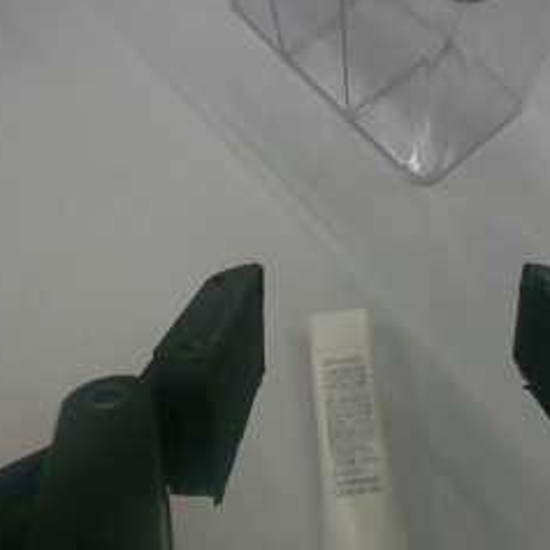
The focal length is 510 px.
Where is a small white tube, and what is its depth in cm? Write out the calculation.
Pixel: (360, 507)
Opposite edges: (318, 434), (383, 429)
Span in pixels = √((383 − 318)² + (434 − 429)²) = 65 px
True span ≈ 2.0 cm
Depth = focal length × true span / span in pixels = 510 × 2.0 / 65 = 15.7 cm
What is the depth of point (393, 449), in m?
0.16
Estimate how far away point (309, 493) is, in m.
0.16
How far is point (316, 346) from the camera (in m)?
0.16
